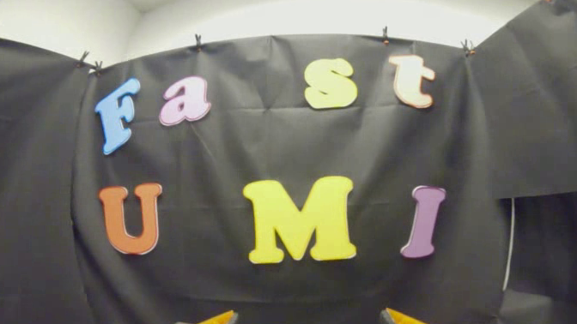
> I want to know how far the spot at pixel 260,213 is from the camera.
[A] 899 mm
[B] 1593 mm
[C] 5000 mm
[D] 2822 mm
[A] 899 mm
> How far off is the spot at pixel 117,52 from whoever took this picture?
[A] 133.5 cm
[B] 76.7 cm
[A] 133.5 cm
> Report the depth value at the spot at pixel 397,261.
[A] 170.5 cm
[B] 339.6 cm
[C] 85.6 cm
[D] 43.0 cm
[C] 85.6 cm
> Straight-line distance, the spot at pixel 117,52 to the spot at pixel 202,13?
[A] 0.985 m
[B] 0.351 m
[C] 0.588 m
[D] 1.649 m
[C] 0.588 m
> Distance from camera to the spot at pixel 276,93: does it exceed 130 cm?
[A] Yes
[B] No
[B] No
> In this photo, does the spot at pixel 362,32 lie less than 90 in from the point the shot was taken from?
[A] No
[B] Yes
[B] Yes
